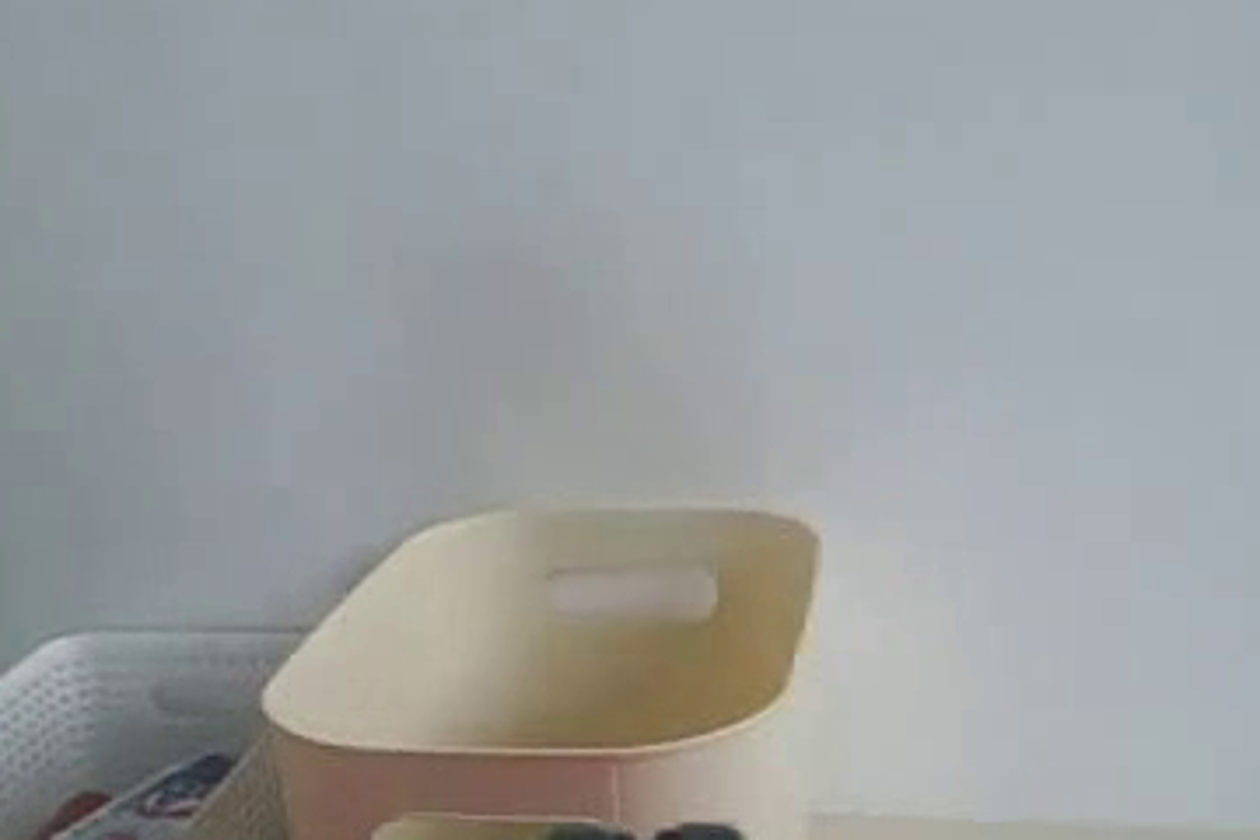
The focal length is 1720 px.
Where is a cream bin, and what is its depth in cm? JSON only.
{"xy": [544, 754], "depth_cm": 51.6}
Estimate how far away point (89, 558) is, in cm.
80.9
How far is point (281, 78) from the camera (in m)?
0.71
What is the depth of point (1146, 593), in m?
0.71
